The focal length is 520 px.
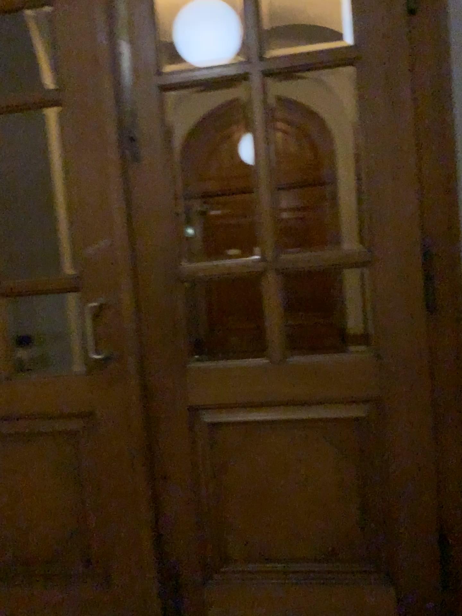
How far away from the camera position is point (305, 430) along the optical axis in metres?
1.90

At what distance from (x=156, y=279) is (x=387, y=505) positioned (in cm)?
118

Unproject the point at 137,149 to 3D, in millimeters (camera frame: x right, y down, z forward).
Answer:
(-338, -554, 1879)

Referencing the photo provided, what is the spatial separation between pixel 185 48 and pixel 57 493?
177 cm

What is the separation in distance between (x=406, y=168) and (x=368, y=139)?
17 cm

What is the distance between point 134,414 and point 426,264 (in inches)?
47.2

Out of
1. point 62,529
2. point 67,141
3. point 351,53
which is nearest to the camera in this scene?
point 351,53

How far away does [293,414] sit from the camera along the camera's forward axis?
6.30 feet

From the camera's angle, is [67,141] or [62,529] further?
[62,529]

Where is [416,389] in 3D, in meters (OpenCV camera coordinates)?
(0.66, 0.31, 1.83)

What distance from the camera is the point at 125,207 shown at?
1.94 m

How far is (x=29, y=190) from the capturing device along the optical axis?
2.04 metres

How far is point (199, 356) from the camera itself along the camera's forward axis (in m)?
2.00

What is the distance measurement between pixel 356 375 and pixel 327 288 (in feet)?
1.08

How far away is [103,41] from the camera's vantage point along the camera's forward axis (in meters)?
1.88

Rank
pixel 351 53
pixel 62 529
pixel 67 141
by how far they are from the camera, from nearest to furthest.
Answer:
pixel 351 53, pixel 67 141, pixel 62 529

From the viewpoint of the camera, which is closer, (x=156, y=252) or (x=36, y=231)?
(x=156, y=252)

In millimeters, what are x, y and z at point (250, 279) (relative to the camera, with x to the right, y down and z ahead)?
(76, -83, 1930)

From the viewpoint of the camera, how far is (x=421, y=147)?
179cm

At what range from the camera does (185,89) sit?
6.28ft

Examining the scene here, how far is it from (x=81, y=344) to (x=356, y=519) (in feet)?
3.94

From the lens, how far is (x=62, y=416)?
6.75 feet

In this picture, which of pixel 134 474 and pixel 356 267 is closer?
pixel 356 267
